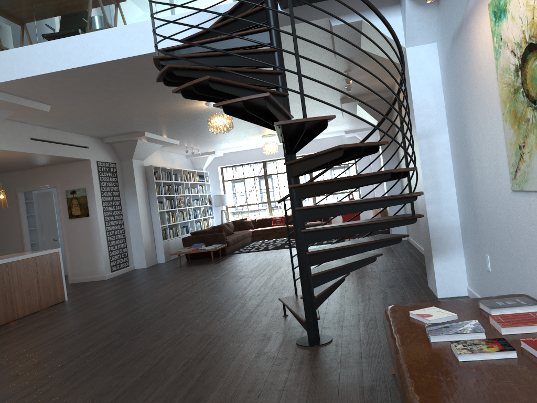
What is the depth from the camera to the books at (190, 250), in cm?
1074.9
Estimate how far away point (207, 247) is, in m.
10.648
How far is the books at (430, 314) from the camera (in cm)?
254.8
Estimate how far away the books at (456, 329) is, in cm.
222.4
